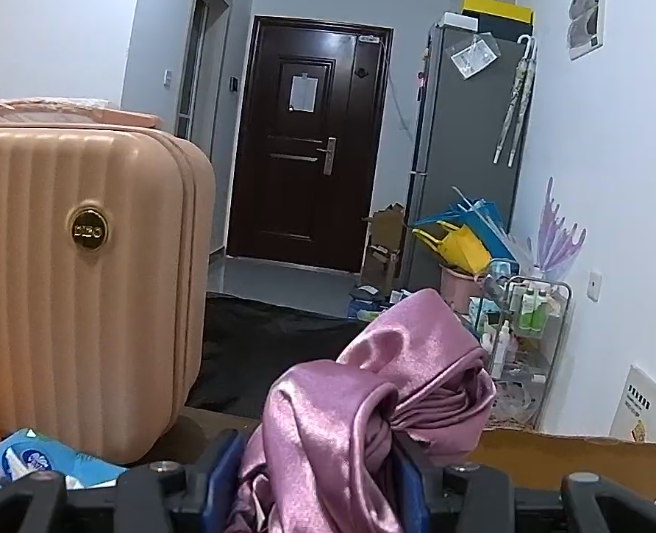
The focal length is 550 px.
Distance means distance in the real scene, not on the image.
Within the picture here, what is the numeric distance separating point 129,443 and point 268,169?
4.435 meters

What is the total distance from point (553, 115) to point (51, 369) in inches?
95.67

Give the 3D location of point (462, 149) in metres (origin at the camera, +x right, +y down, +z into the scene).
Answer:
(0.706, -0.622, 2.806)

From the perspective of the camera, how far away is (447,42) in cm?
270.9

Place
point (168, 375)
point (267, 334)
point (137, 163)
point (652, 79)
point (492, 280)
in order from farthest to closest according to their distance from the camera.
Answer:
point (492, 280) > point (652, 79) > point (267, 334) > point (168, 375) > point (137, 163)

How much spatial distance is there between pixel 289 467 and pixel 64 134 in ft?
0.883

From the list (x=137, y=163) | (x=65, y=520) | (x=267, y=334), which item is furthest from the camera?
(x=267, y=334)

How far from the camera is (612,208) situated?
5.251 feet

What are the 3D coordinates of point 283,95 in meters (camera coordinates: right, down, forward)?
(-0.372, -1.457, 4.530)

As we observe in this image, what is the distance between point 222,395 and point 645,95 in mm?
1456

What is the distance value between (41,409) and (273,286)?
12.596ft

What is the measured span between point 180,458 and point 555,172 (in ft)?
7.206

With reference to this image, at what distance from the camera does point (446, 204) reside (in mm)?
2848

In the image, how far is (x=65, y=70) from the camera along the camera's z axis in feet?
7.785

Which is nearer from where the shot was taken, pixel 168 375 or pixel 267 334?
pixel 168 375

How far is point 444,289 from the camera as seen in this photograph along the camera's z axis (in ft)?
8.909

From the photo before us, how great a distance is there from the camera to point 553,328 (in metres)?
1.868

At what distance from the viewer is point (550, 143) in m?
2.334

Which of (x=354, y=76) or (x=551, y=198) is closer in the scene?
(x=551, y=198)

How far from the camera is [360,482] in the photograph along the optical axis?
0.113 m

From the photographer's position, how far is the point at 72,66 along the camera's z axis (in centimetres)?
236.8

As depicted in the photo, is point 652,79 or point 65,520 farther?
point 652,79

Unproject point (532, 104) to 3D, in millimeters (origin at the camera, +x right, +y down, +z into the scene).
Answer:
(1066, -861, 2656)
